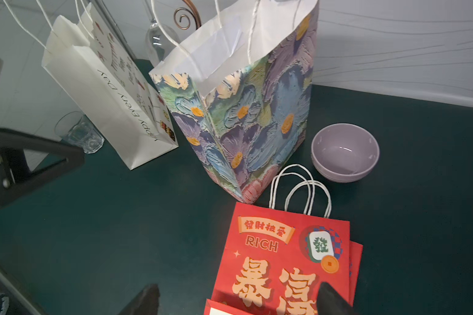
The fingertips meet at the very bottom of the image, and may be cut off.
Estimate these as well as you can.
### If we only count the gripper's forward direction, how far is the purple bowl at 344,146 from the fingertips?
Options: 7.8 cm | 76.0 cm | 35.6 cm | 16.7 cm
35.6 cm

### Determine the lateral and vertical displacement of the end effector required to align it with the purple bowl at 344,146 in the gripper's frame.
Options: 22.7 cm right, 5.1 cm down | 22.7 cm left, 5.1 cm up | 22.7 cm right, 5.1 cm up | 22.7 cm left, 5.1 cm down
22.7 cm right, 5.1 cm down

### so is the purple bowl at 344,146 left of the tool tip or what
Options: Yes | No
No

